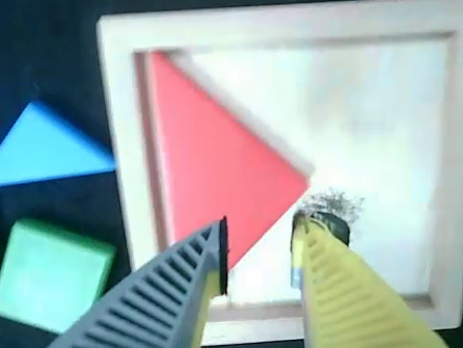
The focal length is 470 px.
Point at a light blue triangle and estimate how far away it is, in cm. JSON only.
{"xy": [42, 148], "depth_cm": 15.4}
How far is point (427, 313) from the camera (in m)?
0.176
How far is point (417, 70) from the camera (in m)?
0.149
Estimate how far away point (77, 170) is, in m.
0.157
